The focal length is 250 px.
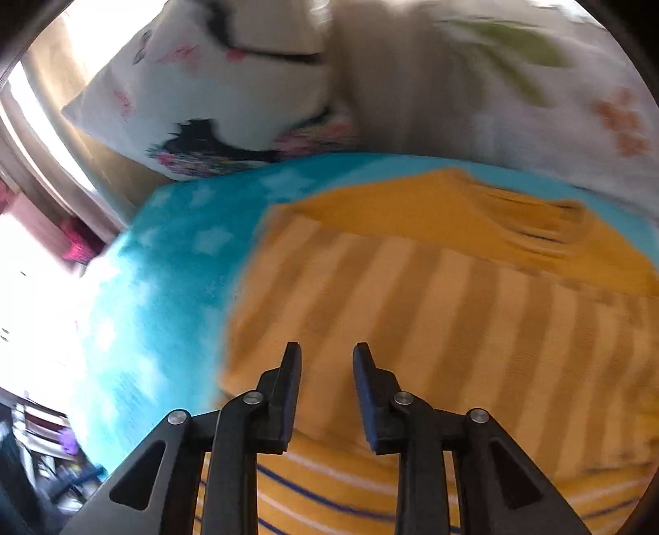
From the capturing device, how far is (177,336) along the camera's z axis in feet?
0.674

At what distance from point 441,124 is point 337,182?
0.475 ft

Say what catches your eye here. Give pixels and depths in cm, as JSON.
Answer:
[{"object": "star blanket", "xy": [165, 280], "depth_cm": 25.0}, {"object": "striped sweater", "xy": [433, 313], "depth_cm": 13.0}]

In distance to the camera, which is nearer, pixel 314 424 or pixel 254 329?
pixel 314 424

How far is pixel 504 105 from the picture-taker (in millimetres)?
147

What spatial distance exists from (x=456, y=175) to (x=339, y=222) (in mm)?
112

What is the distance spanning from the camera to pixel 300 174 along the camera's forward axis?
0.855ft

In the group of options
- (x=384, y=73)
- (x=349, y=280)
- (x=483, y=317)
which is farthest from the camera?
(x=384, y=73)

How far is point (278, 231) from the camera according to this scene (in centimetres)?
19.8

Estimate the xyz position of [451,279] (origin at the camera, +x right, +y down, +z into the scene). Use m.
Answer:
(0.074, -0.002, 0.137)

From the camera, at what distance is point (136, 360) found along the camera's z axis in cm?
20.7

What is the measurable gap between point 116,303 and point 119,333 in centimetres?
5.9

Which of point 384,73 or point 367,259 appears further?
point 384,73

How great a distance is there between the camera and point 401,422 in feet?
0.222

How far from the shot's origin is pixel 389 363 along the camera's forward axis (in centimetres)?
12.5

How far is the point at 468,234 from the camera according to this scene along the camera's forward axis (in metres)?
0.155

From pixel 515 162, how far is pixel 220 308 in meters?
0.336

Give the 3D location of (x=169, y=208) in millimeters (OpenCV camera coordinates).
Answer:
(-249, -116, 333)
